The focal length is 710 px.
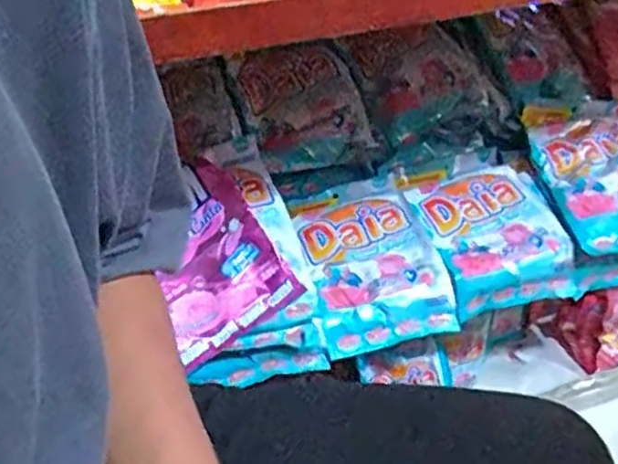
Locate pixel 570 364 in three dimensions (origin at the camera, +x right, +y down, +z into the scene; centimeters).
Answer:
(39.9, 20.2, 109.0)

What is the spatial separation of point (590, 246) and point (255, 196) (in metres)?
0.373

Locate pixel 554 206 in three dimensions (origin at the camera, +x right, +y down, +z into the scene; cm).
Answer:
(28.5, -2.9, 83.1)

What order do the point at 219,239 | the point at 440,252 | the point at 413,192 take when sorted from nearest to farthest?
the point at 219,239 < the point at 440,252 < the point at 413,192

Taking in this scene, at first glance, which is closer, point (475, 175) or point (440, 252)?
point (440, 252)

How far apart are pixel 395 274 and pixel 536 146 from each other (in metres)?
0.269

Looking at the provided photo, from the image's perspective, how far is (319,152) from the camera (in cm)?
83.2

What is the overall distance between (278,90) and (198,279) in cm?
28.9

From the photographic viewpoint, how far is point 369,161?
0.852 m

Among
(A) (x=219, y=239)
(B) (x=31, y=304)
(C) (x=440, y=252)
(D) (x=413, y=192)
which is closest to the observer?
(B) (x=31, y=304)

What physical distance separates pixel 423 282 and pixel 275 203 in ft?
0.577

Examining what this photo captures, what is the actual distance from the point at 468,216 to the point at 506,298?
0.104 metres

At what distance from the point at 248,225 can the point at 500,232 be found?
0.967ft

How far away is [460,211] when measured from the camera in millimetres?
827

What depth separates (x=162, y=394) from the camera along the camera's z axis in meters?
0.410

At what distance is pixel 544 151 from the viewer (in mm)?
872

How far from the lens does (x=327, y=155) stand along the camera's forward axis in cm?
83.1

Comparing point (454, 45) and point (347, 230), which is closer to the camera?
point (347, 230)

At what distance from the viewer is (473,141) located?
89.0 centimetres

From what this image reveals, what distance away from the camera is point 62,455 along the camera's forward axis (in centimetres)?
32.1

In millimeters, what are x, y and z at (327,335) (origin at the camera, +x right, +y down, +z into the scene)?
(18, 104, 713)

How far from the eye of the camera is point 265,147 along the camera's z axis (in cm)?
82.5

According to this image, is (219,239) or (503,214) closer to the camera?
(219,239)
